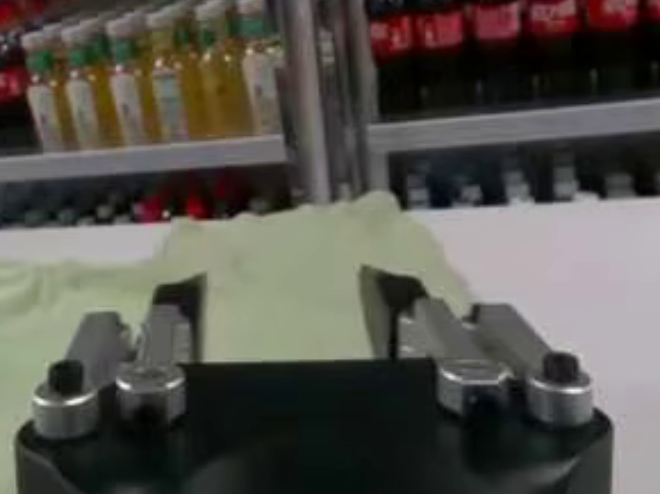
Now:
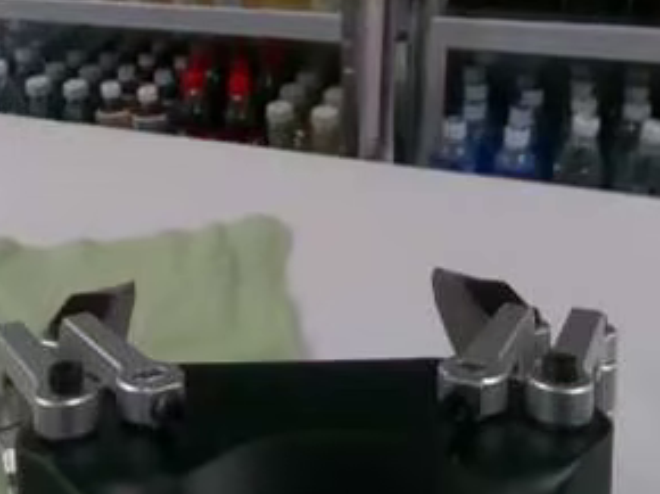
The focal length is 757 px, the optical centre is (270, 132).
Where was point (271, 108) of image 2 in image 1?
hidden
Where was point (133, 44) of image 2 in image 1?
[90, 198]
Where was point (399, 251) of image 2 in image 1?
[350, 274]
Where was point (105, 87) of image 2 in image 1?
hidden
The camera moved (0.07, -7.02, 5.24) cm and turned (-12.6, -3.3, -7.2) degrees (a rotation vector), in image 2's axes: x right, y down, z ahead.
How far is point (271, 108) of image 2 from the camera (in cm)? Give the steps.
Match in image 1: hidden, so can't triangulate
Estimated depth: about 110.9 cm
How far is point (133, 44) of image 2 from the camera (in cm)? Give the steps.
Match in image 1: (90, 198)
Lens distortion: small
Corrected for the turn = (90, 198) rotated by (12.6, 3.3, 7.2) degrees = (138, 11)
Parallax in y = 11 - 44 = -33 px
Pixels from centre = 11 - 132 = -121 px
Depth = (focal length * move down - pixels from centre * move ahead) / parallax = (757 * (-7.02) - (-121) * 5.24) / (-33) = (-5314.14 - (-634.04)) / (-33) = -4680.1 / (-33) = 141.8 cm
